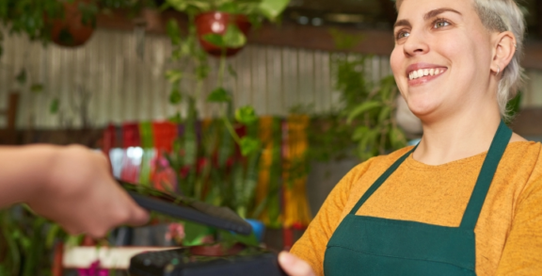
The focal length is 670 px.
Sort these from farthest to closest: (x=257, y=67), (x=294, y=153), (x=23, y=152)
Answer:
1. (x=257, y=67)
2. (x=294, y=153)
3. (x=23, y=152)

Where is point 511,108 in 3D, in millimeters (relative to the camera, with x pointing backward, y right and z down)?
(-1637, 573, -70)

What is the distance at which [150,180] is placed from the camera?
492 cm

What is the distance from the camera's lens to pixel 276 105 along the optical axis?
6.97m

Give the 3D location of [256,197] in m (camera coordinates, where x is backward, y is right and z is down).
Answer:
(-5.34, -0.12, 0.47)

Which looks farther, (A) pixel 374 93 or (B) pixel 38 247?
(B) pixel 38 247

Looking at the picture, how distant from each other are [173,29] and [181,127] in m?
2.07

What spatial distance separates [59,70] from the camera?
738cm

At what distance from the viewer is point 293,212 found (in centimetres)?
543

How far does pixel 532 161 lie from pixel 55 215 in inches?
35.4

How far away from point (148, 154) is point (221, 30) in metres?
2.47

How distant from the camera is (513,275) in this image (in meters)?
1.02

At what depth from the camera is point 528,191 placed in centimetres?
118

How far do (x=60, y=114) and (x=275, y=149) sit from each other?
2.81 metres

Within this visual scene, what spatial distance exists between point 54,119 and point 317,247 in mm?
6367

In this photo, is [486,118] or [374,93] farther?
[374,93]

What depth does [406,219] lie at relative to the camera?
4.31 feet

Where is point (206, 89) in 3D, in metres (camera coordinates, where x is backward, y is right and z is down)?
(-6.90, -0.66, -0.50)

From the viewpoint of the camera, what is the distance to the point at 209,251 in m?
0.99

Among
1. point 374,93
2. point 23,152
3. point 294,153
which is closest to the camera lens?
point 23,152

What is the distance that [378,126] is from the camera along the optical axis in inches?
139

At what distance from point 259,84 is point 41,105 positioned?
2429mm

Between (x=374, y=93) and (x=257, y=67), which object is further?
(x=257, y=67)
